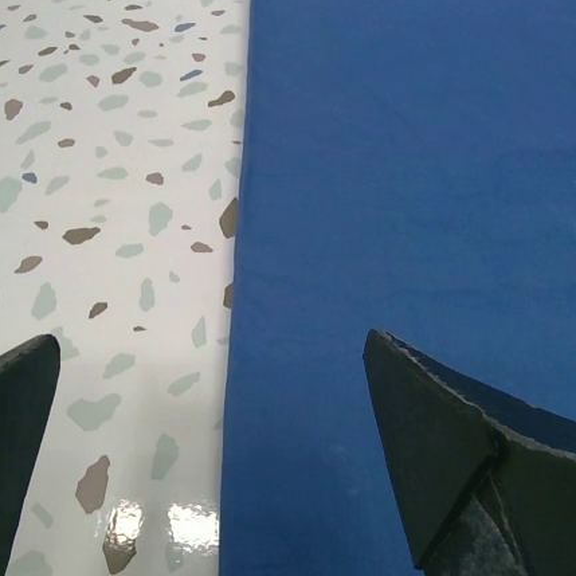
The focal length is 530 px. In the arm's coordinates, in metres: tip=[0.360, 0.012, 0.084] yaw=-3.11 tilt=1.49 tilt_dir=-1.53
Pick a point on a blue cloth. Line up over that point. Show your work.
Blue cloth: pixel (453, 183)
Going straight down, the gripper lands at: (235, 429)
Offset right in the picture ≈ 0.113 m
Offset up in the picture ≈ 0.123 m
Picture right, in the arm's axes = (cos(yaw), sin(yaw)) = (cos(-3.11), sin(-3.11)) = (-1.000, -0.032)
Picture up, in the arm's axes = (-sin(yaw), cos(yaw)) = (0.032, -1.000)
Move = offset right · picture right + offset up · picture up = 0.113 · (-1.000, -0.032) + 0.123 · (0.032, -1.000) = (-0.109, -0.127) m
Target = tip + move = (0.360, 0.012) + (-0.109, -0.127) = (0.251, -0.115) m
Length of the move = √((-0.109)² + (-0.127)²) = 0.167 m
Lined up to begin with (within 0.02 m)? 0.167 ≥ 0.02, so no
